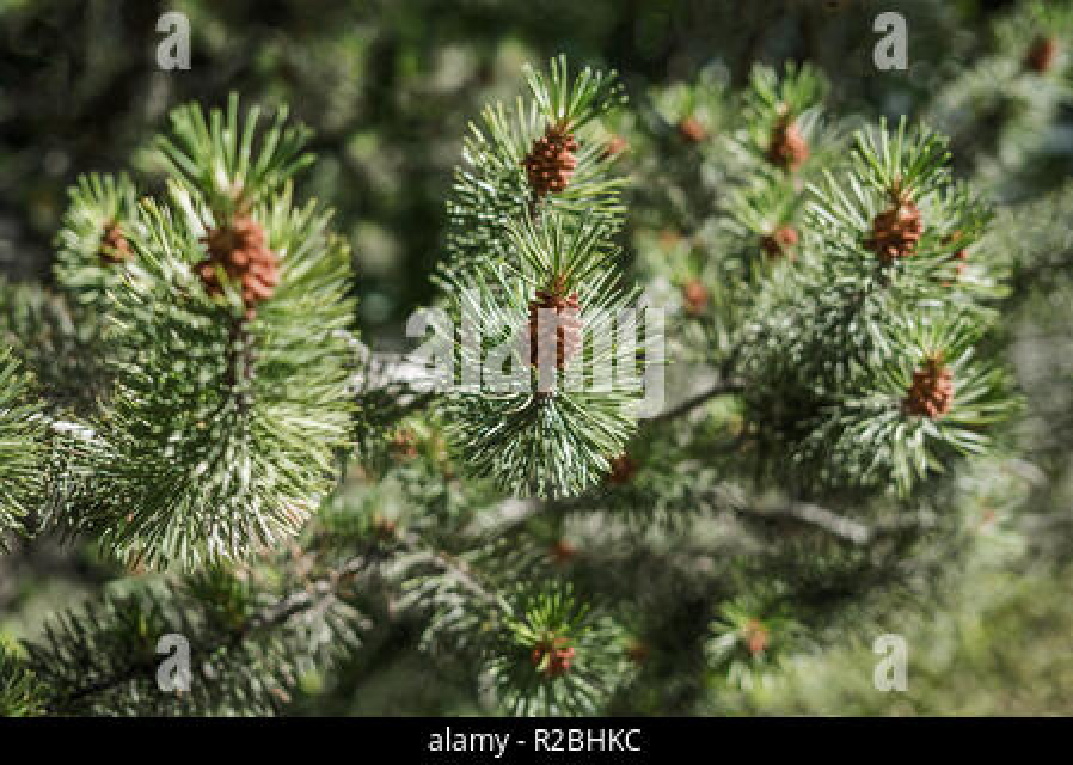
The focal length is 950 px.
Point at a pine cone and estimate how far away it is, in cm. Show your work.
Position in the image: (240, 261)
Opposite edges: (223, 228), (261, 302)
Size in the image = √((261 - 223)² + (302 - 228)²) = 83 px
Actual size ≈ 2.9 cm
Depth = focal length · actual size / size in the image = 950 · 2.9 / 83 = 33.2 cm
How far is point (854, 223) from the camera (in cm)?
44.3
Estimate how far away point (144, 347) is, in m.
0.350
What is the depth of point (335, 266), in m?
0.345
